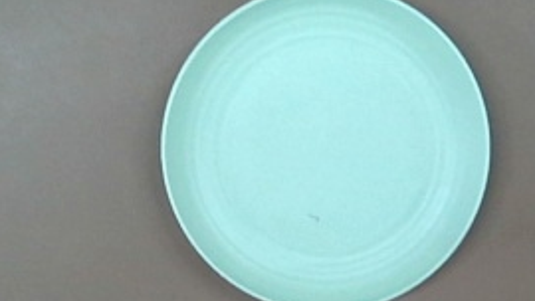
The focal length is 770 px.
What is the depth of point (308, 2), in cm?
51.6
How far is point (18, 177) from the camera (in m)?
0.555
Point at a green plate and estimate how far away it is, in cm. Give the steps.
Pixel: (327, 147)
Edge pixels: (161, 149), (490, 149)
Size in pixels = 490 - 161 = 329 px
True size ≈ 22.6 cm
Depth = focal length × true size / size in pixels = 770 × 22.6 / 329 = 52.9 cm
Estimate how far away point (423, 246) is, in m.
0.548
